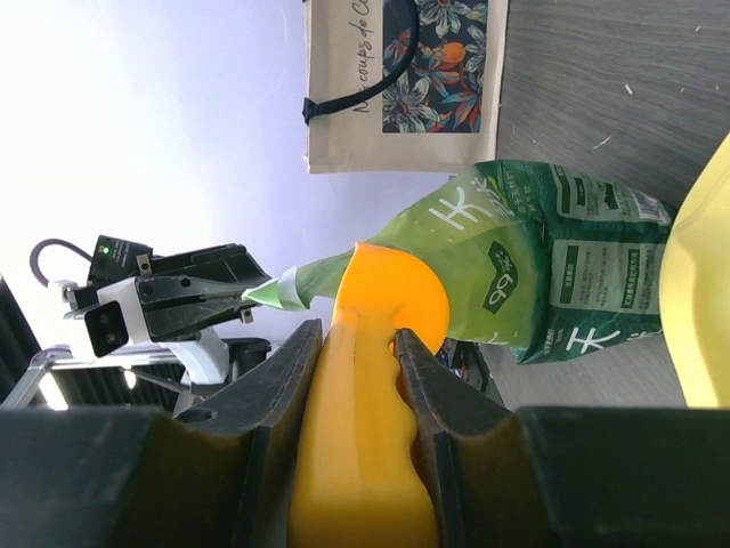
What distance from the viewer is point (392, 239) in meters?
0.263

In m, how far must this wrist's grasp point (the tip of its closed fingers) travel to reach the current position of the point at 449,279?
0.117

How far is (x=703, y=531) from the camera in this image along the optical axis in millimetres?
29

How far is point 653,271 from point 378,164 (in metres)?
0.399

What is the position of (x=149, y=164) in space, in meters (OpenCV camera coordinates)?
(-0.412, -0.206, 0.844)

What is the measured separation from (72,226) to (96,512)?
1.034 meters

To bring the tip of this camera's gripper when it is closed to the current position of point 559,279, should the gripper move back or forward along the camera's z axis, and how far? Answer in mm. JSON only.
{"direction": "forward", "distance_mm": 140}

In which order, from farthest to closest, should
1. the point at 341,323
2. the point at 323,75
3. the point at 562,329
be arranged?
the point at 323,75
the point at 562,329
the point at 341,323

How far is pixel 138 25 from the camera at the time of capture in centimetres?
72.1

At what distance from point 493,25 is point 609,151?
11.54 inches

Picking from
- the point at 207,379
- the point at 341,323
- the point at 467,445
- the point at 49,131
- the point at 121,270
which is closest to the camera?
the point at 467,445

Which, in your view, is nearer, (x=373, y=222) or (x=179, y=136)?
(x=179, y=136)

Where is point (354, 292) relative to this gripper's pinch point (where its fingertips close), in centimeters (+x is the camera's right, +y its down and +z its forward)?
(-0.2, -1.1, 1.1)

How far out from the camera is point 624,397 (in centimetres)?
36.5

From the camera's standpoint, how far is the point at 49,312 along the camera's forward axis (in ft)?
3.240

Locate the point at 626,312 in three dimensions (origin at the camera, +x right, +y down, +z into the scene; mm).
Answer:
(168, 25, 287)

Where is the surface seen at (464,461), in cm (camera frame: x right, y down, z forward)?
(1.3, 2.6, 6.1)

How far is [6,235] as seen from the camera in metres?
0.884

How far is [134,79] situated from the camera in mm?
762

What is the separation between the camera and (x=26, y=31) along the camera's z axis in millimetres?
708

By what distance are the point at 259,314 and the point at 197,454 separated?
99.4 cm

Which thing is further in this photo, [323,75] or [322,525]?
[323,75]

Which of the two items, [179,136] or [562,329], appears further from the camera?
[179,136]

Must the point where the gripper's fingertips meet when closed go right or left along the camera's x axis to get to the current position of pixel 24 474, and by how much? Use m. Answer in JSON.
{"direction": "left", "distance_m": 0.021}

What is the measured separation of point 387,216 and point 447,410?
2.957 ft

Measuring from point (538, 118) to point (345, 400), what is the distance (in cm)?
48.8

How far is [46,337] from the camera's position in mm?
1009
